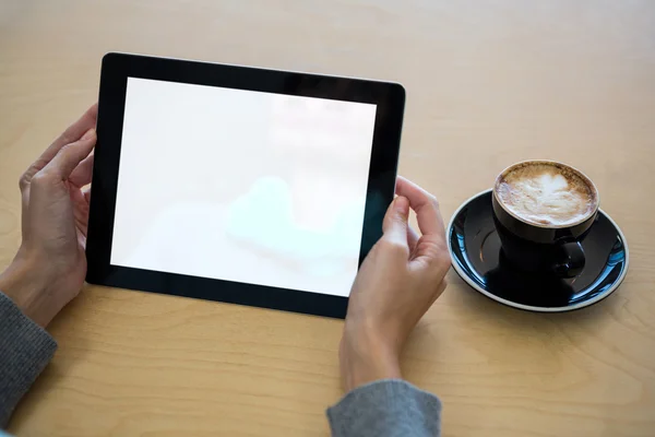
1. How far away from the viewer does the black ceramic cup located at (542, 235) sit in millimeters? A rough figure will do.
By my estimate, the black ceramic cup located at (542, 235) is 778 mm from the camera.
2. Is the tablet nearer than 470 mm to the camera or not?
nope
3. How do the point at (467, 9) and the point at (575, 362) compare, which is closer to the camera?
Between the point at (467, 9) and the point at (575, 362), the lens is nearest to the point at (575, 362).
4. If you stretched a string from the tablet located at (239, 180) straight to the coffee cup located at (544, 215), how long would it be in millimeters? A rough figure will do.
Measured in 3D, the distance from the tablet located at (239, 180) to the coffee cup located at (544, 215) is 240 mm.
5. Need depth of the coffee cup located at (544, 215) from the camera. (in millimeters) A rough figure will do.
The coffee cup located at (544, 215) sits 788 mm from the camera.
